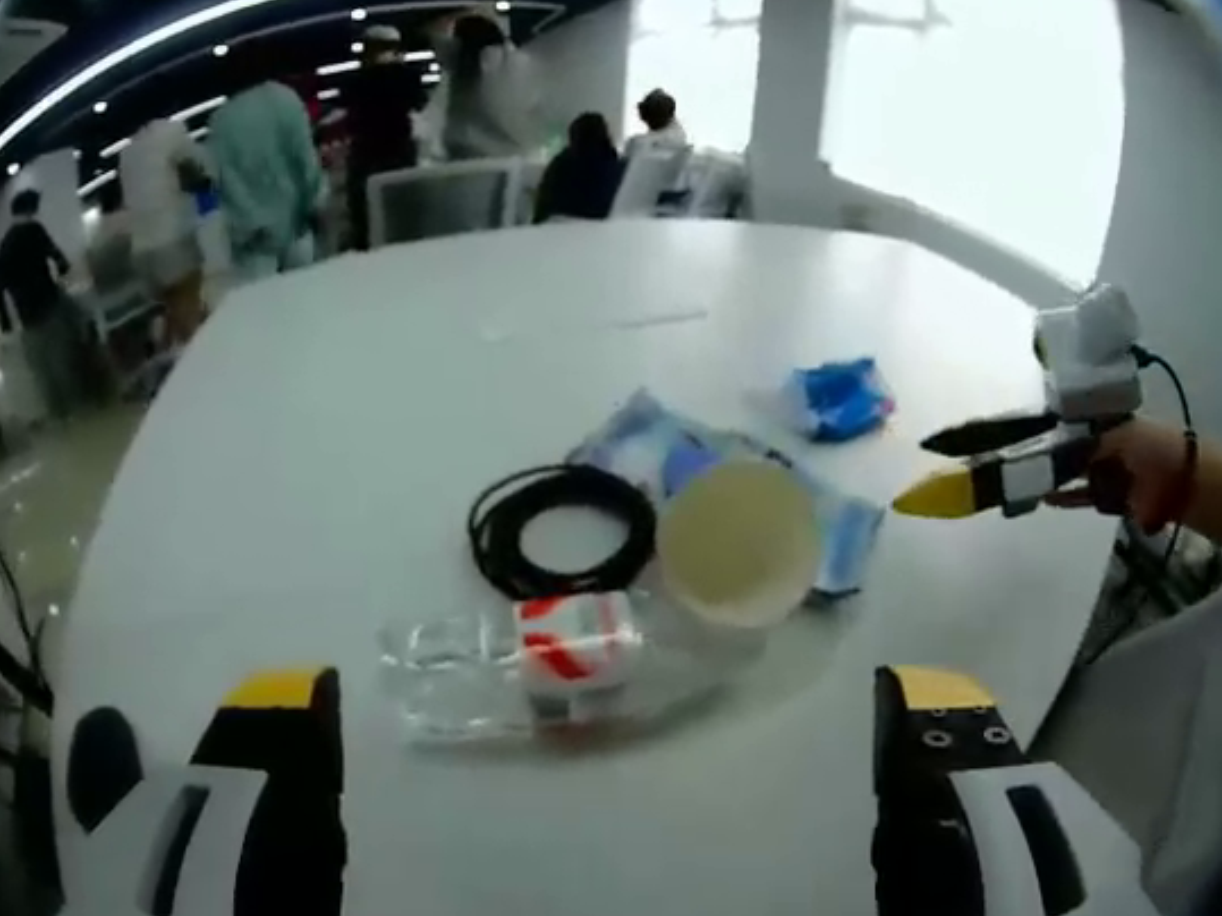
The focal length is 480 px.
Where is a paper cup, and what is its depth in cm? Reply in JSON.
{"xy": [737, 540], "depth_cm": 18.8}
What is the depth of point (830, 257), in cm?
100.9
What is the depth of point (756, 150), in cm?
120.8
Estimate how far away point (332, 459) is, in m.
0.341
